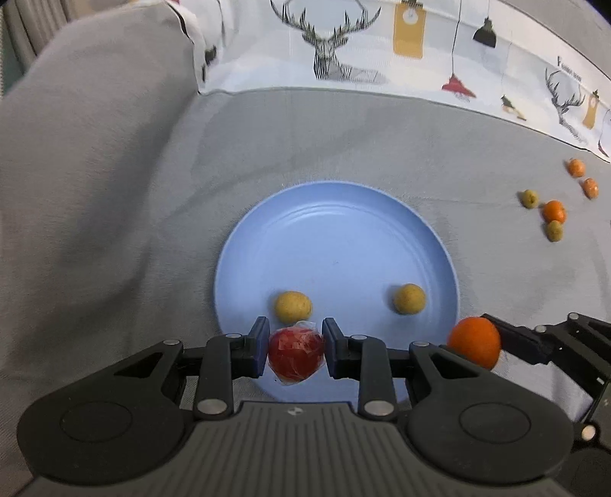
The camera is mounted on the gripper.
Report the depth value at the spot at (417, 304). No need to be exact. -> 21 centimetres
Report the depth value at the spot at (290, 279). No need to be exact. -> 23 centimetres
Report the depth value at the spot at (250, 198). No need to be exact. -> 27 centimetres
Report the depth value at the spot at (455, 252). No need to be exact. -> 26 centimetres
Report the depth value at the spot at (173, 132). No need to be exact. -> 28 centimetres
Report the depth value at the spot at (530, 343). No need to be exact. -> 11 centimetres
